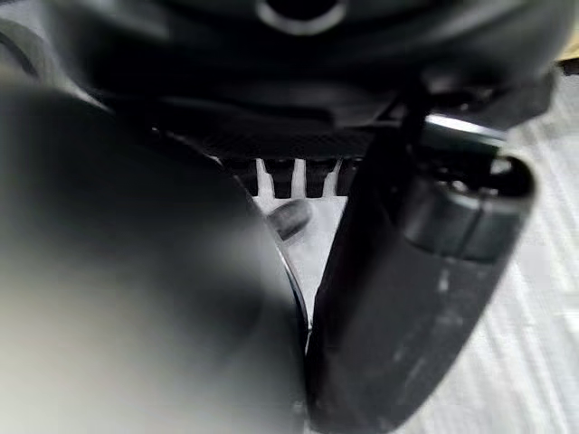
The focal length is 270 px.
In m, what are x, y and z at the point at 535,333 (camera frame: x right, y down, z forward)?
(0.518, 0.241, 0.612)

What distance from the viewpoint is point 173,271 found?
0.071 metres

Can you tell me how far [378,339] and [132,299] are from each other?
2.22 inches

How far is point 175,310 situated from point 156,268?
0.011m

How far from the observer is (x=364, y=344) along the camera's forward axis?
0.064 meters

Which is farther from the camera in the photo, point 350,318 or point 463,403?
point 463,403

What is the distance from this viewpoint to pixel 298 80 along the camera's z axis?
0.167 feet

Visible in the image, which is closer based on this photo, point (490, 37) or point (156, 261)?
point (490, 37)

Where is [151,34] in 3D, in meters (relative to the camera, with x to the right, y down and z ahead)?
(-0.025, -0.032, 0.046)

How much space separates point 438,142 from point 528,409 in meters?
0.802

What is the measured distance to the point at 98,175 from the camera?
6.9cm

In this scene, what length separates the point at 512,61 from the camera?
1.78 inches

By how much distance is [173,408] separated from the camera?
0.193 feet

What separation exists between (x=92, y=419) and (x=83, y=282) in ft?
0.087

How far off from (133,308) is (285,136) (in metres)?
0.055

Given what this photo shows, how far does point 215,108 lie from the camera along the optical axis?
62 millimetres

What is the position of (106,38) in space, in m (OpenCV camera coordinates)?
(-0.033, -0.031, 0.046)

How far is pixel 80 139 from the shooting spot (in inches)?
2.81

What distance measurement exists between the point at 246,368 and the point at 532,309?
0.783 m

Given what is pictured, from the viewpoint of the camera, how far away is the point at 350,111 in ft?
0.188

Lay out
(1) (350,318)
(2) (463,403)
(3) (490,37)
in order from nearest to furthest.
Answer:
(3) (490,37), (1) (350,318), (2) (463,403)

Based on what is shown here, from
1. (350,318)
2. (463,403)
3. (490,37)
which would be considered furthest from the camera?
(463,403)
